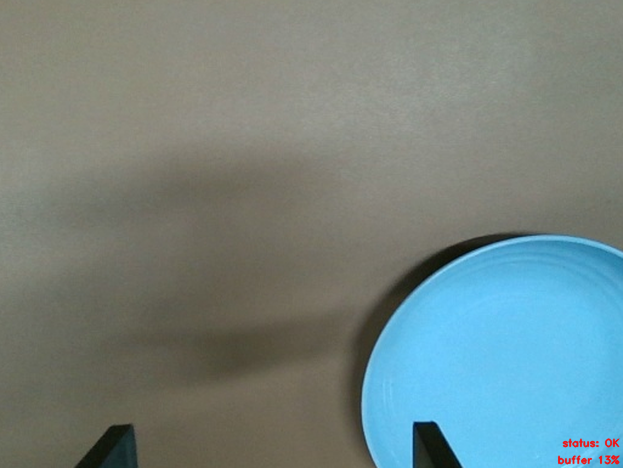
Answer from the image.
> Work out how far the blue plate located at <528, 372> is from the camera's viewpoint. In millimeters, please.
Somewhere near 291 mm.
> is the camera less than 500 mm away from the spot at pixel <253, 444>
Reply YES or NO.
YES
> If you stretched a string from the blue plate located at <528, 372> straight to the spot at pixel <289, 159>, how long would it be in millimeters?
Close to 198 mm.
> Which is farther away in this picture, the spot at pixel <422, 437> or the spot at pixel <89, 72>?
The more distant is the spot at pixel <89, 72>.
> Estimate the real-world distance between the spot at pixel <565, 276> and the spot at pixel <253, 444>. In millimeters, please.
approx 220 mm
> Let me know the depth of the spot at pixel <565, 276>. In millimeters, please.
Around 276 mm.
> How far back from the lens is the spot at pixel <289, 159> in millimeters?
269 mm.
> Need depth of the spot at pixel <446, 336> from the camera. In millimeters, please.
Roughly 284 mm from the viewpoint.
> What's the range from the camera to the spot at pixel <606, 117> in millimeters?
I'd say 269 mm.
